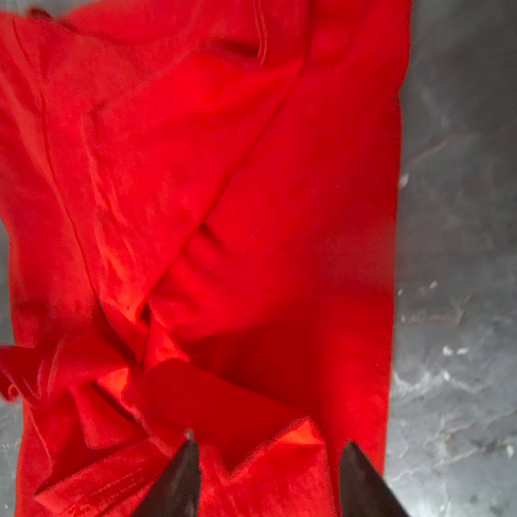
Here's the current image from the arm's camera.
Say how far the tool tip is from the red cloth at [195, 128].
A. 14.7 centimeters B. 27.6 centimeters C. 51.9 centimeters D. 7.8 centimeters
A.
